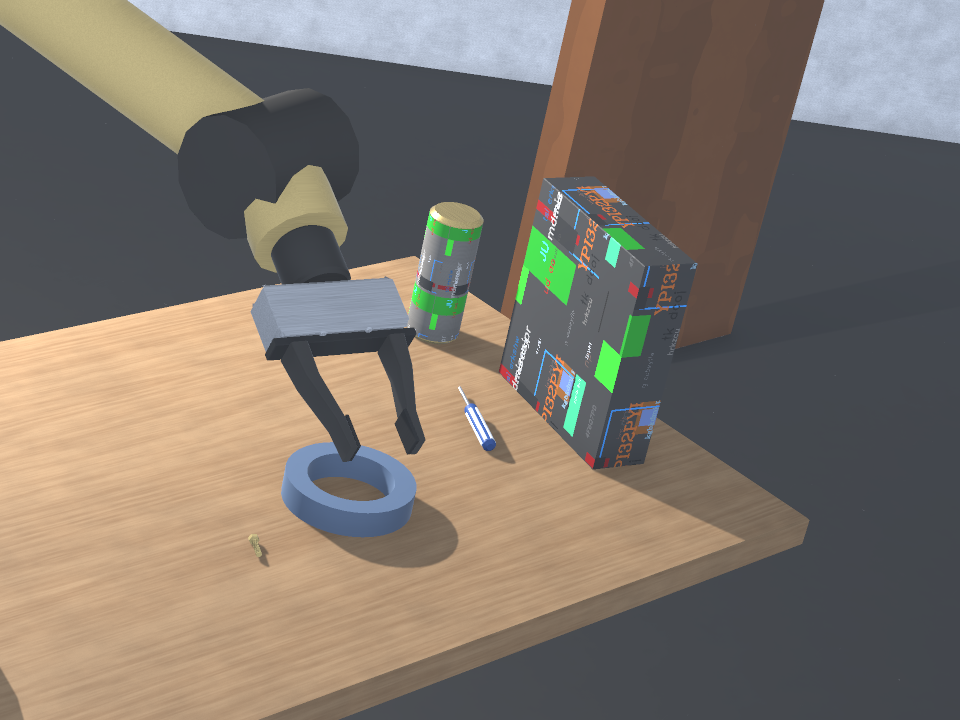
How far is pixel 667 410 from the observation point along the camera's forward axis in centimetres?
399.4

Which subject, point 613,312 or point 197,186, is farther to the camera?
point 613,312

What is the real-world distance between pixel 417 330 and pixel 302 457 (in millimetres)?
319

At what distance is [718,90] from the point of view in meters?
3.921

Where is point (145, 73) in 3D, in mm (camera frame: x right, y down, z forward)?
(-225, -193, 1535)

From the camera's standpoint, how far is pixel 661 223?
3991 millimetres

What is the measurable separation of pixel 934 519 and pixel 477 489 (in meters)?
1.985

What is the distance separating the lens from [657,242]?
204.2 cm

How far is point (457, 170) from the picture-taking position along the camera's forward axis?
476.0cm

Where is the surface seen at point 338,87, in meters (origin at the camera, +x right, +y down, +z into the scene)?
(-0.313, -0.603, 5.042)

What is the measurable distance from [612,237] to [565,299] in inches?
3.86

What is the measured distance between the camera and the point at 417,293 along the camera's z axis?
2.229m

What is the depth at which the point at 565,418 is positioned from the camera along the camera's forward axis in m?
2.118

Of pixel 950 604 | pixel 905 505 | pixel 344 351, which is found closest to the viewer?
pixel 344 351

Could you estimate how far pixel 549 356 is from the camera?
7.003 ft

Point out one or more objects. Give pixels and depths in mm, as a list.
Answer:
- box (596, 320): 2062 mm
- screwdriver (478, 424): 2092 mm

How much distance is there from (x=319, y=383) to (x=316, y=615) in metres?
0.386

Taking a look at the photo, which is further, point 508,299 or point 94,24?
point 508,299
